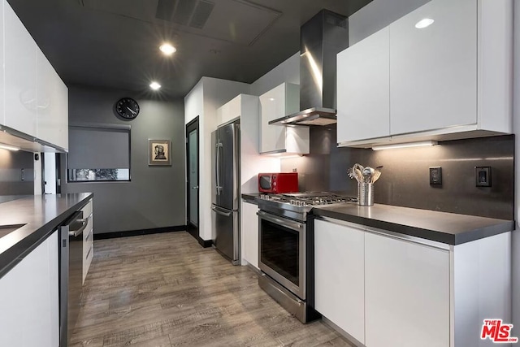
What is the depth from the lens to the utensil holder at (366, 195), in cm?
211.1
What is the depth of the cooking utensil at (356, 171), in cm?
216.2
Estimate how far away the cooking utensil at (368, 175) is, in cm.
211.3
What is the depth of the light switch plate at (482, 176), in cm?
155.2
